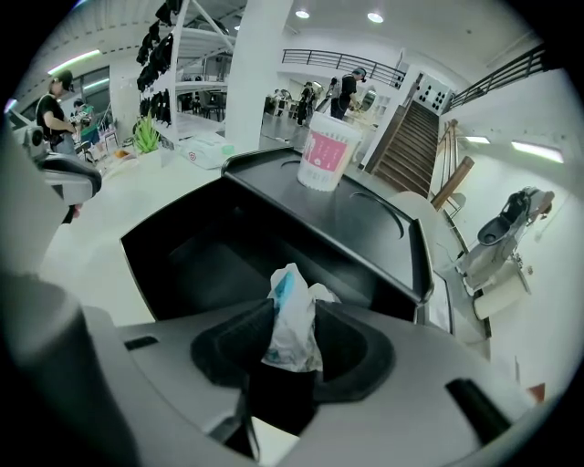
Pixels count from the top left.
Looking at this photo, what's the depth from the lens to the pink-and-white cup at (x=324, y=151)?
The pink-and-white cup at (x=324, y=151) sits about 12.2 centimeters away.
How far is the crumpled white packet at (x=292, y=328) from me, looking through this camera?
It's about 9.0 centimeters away.
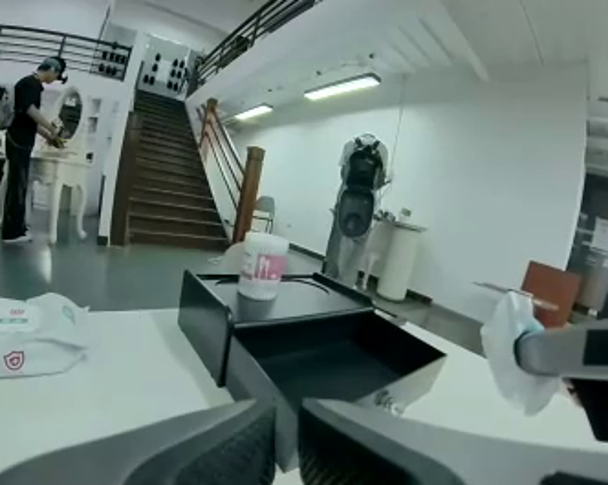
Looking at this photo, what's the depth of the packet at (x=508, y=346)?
The packet at (x=508, y=346) sits about 14.8 centimeters away.
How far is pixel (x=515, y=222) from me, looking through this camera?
It's about 222.8 centimeters away.
